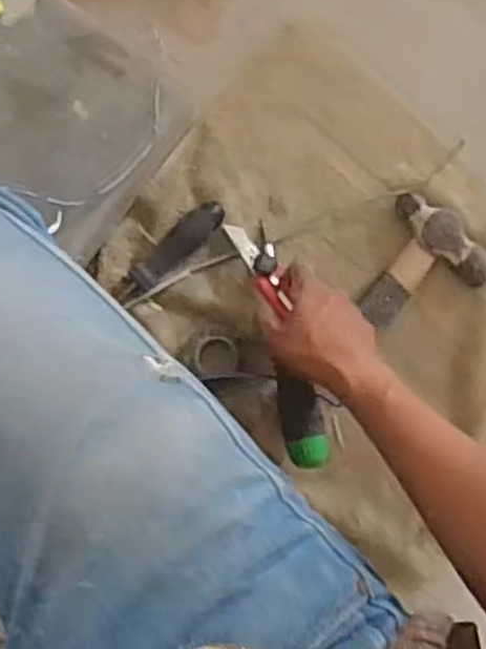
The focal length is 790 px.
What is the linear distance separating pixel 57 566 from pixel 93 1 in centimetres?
51.6

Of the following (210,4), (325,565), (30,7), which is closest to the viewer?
(325,565)

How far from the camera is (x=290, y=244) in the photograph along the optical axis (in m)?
0.748

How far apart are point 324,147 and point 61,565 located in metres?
0.470

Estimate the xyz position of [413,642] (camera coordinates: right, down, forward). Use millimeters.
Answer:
(89, 165, 425)

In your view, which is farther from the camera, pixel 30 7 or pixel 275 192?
pixel 275 192

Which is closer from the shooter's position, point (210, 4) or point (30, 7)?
point (30, 7)

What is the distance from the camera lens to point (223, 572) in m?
0.424

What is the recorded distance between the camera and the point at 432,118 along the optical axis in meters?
0.779

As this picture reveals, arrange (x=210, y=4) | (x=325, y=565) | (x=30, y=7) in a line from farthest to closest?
(x=210, y=4), (x=30, y=7), (x=325, y=565)

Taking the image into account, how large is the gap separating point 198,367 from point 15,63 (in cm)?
30.2

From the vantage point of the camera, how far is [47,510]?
42.0 cm

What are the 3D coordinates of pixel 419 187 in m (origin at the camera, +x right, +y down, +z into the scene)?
(0.165, -0.129, 0.738)

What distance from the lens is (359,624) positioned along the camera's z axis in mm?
446

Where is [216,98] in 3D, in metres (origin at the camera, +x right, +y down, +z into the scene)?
(-0.025, -0.213, 0.734)

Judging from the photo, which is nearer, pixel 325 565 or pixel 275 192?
pixel 325 565

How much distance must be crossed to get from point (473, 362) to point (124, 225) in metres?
0.348

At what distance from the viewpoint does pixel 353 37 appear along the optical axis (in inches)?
29.48

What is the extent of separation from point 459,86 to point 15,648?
0.628 meters

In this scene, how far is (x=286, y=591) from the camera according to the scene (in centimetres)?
43.3

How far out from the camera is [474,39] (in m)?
0.767

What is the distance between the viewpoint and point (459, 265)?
0.738 m

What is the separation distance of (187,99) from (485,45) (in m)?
0.300
